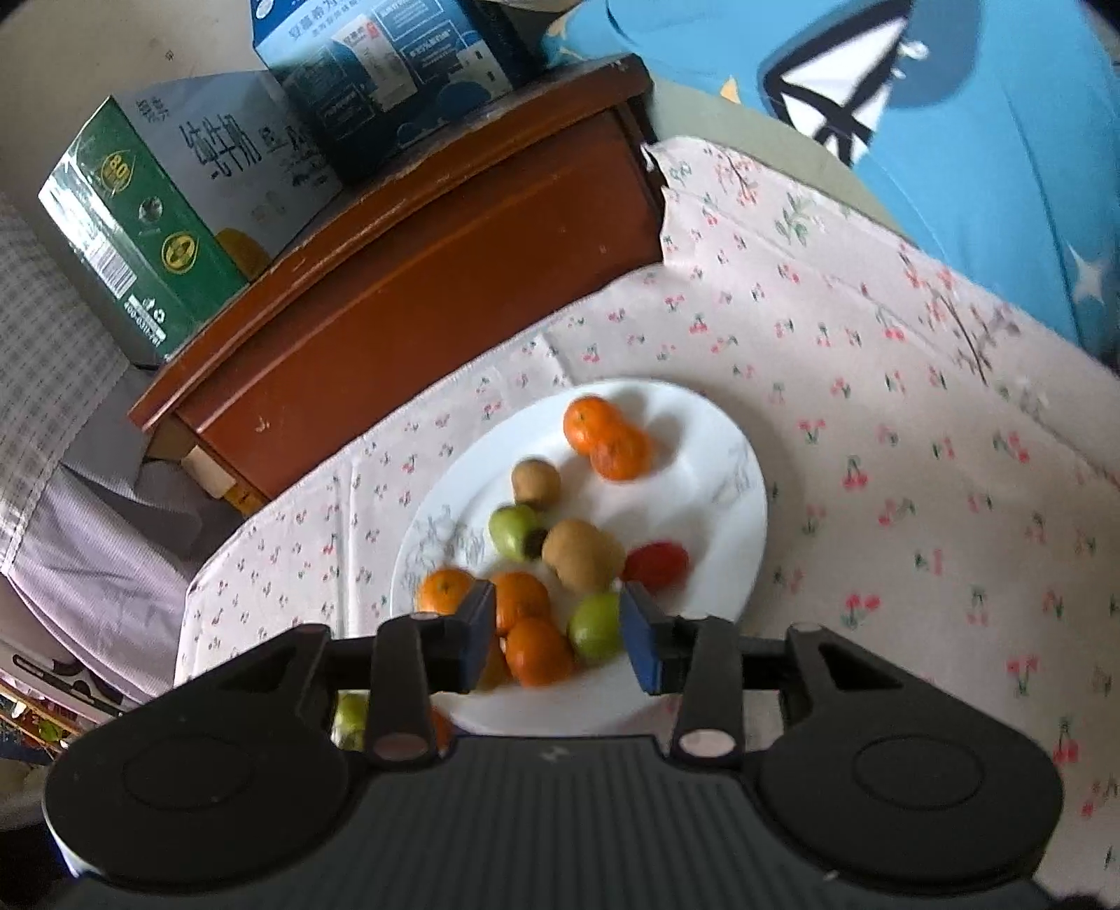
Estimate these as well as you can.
- what's the camera-frame offset from the plate at [701, 497] to the orange at [538, 655] (left/right, up/down, forward/back)?
- 75 millimeters left, 61 millimeters down and 39 millimeters back
- Hey, how would you shift the red tomato at [659, 563] so it ends up where the plate at [701, 497] is? Use the camera's left/right, up/down and forward/back.
- 26 millimeters right, 26 millimeters up and 26 millimeters forward
- Does the red tomato at [659, 563] have a width smaller than 37 millimeters?
- yes
